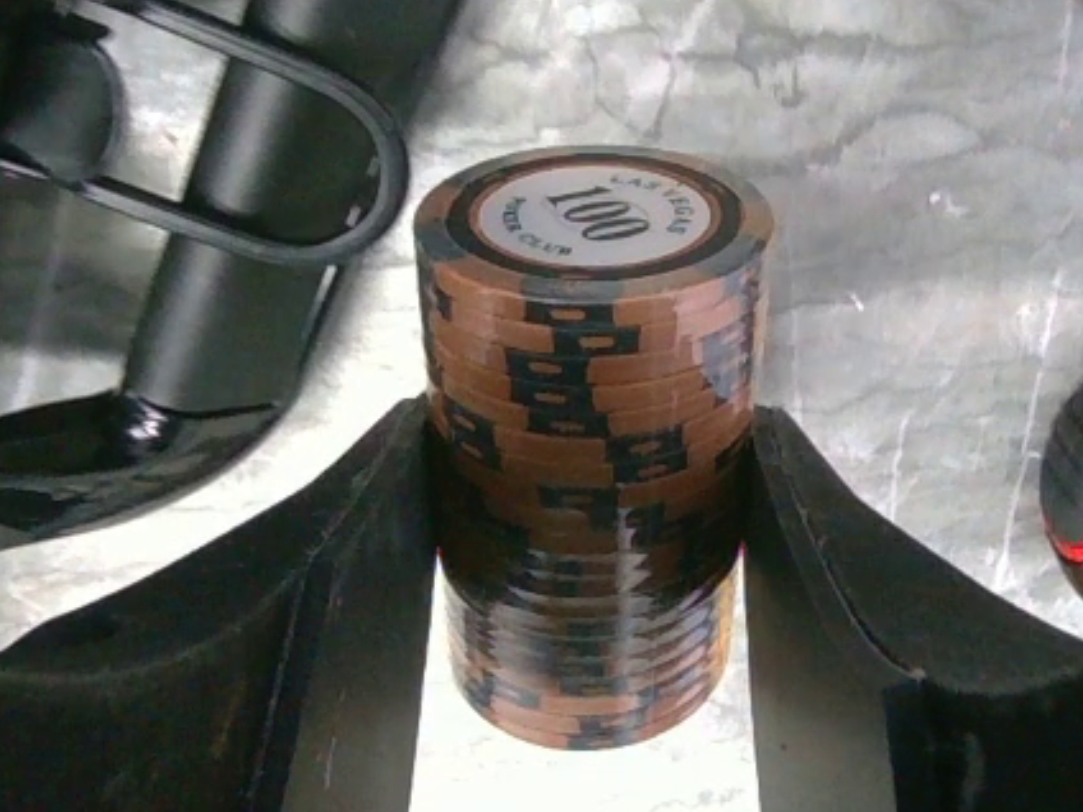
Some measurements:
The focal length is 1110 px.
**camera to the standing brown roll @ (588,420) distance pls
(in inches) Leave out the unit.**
4

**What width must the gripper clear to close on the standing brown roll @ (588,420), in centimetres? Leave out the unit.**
3

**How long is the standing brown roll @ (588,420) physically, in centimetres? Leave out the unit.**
7

